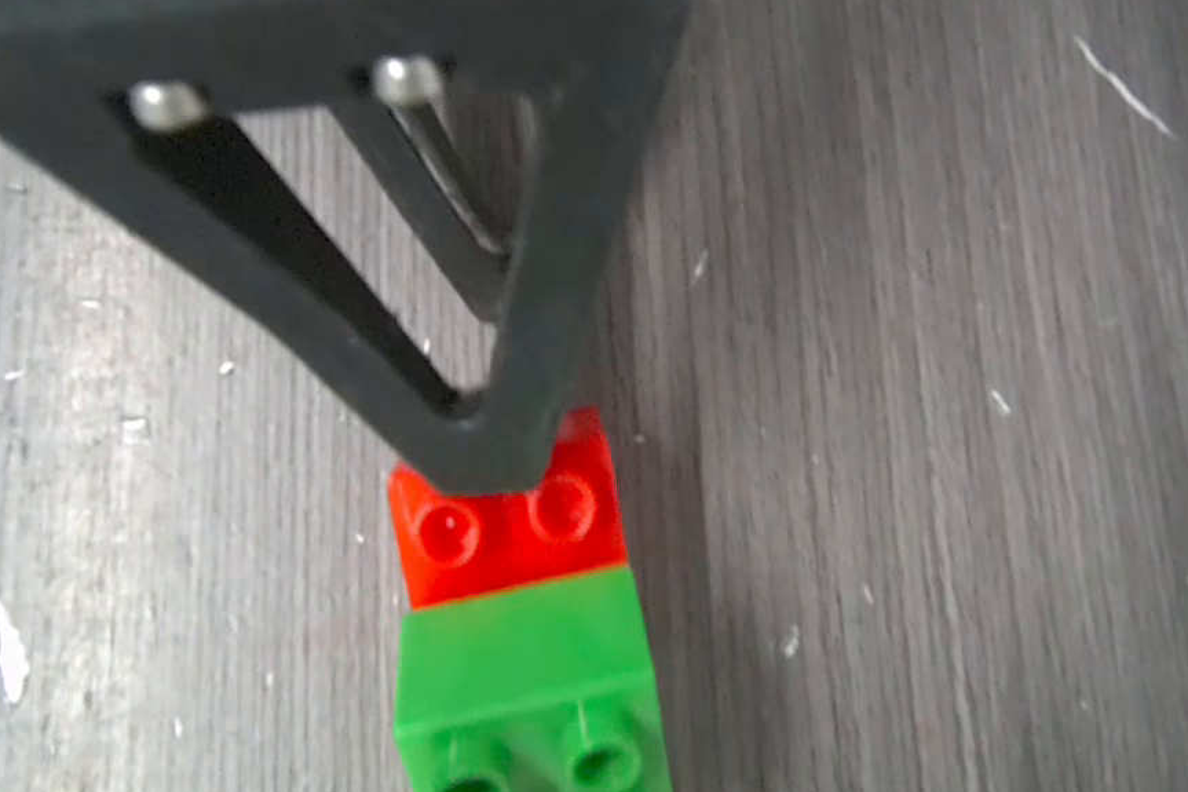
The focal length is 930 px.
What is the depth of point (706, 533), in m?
0.156
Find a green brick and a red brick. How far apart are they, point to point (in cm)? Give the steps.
Green brick: at (530, 721), depth ≈ 11.0 cm
Red brick: at (505, 548), depth ≈ 12.7 cm
Gap in the image plane ≈ 1.6 cm
Depth gap = 12.7 - 11.0 = 1.7 cm
Straight-line distance = √(gap in the image plane² + depth gap²) = √(1.6² + 1.7²) = 2.3 cm
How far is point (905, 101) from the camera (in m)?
0.172
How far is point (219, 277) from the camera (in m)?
0.095
